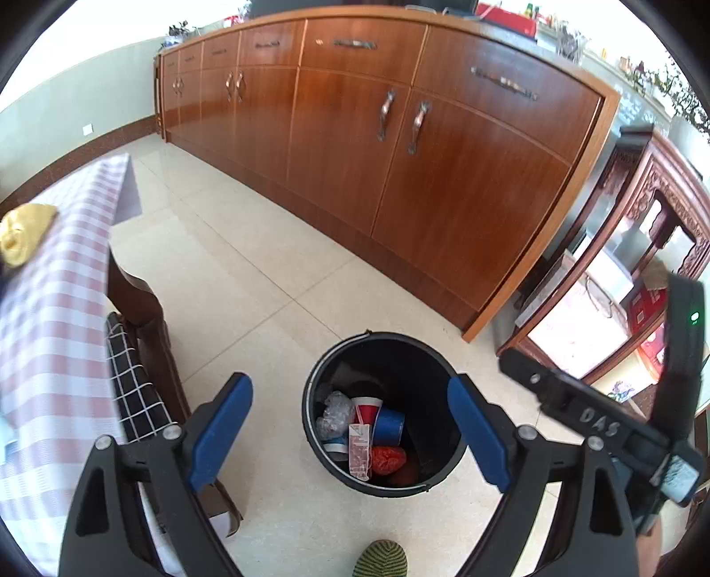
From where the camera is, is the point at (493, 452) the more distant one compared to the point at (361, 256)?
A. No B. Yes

A

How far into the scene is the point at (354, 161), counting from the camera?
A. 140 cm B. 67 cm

B

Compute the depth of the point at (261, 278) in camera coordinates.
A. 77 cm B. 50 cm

A

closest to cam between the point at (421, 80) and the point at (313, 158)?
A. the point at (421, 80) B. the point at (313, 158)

A

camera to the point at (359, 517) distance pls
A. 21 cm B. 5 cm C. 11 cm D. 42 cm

D

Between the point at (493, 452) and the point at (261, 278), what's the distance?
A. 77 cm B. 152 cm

A

